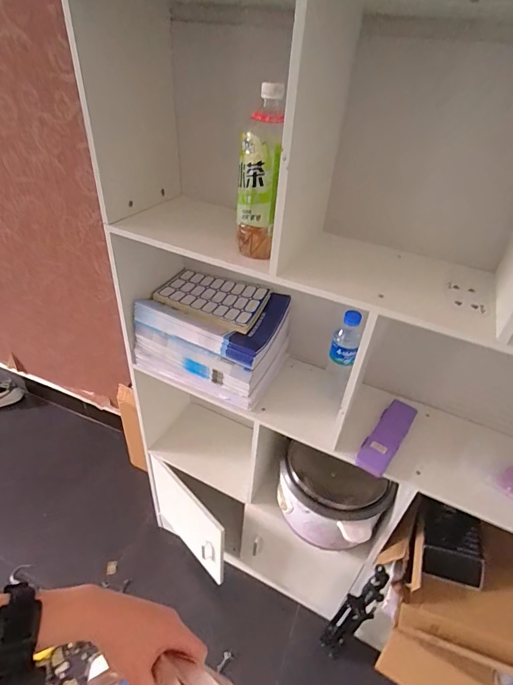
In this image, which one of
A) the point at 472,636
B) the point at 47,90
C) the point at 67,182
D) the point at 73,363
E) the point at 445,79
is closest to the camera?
the point at 445,79

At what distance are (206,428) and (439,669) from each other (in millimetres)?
737

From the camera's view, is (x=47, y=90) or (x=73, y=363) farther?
(x=73, y=363)

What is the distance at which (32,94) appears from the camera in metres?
0.976

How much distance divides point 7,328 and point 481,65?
1.817 meters

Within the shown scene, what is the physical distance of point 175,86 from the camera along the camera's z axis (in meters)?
0.794

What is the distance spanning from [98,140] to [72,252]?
0.339 meters

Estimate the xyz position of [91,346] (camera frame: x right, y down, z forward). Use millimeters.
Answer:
(-645, 17, 1472)

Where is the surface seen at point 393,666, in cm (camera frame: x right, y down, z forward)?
(26.5, 62.7, 73.0)

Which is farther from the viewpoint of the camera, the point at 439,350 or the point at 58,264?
the point at 58,264

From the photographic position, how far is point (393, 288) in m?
0.565

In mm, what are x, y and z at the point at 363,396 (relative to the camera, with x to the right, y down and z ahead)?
(246, 123, 866)

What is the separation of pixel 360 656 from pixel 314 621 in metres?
0.144

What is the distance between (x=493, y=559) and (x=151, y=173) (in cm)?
130.8

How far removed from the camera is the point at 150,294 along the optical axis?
86.1 centimetres

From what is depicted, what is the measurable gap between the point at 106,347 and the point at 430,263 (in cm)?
118.0

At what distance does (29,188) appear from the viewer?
1122 mm

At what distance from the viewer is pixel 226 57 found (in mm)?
695

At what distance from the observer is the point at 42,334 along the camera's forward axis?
156.4 centimetres

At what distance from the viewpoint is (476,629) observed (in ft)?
2.114

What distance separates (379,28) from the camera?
1.655 ft

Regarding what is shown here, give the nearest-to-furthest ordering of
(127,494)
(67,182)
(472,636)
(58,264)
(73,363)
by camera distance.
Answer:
(472,636), (67,182), (58,264), (127,494), (73,363)

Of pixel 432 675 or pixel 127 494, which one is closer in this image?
pixel 432 675
